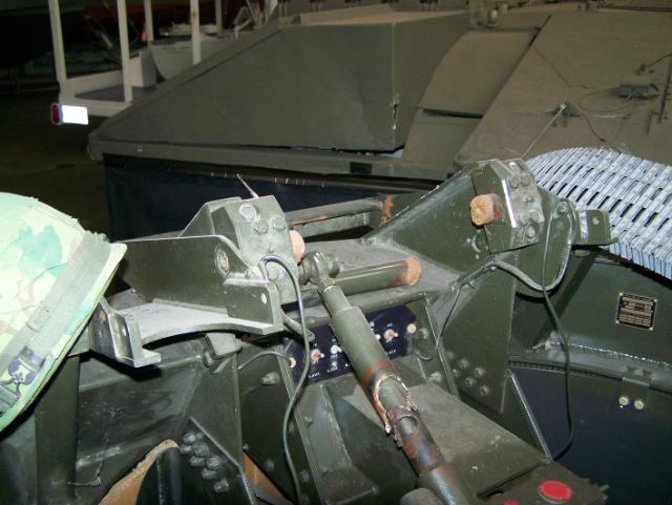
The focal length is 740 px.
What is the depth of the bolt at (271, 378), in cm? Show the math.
Endpoints: (260, 379), (280, 379)
Actual size ≈ 3.4 cm
Apparent size = 280 - 260 = 20 px
Depth = focal length · actual size / apparent size = 740 · 3.4 / 20 = 125.8 cm
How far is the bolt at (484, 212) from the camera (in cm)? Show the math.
Endpoints: (484, 194), (484, 226)
Actual size ≈ 4.3 cm
Apparent size = 226 - 194 = 32 px
Depth = focal length · actual size / apparent size = 740 · 4.3 / 32 = 99.4 cm
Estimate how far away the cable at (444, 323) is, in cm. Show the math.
Endpoints: (460, 279), (426, 362)
Actual size ≈ 13.6 cm
Apparent size = √((460 - 426)² + (362 - 279)²) = 90 px
Depth = focal length · actual size / apparent size = 740 · 13.6 / 90 = 111.8 cm
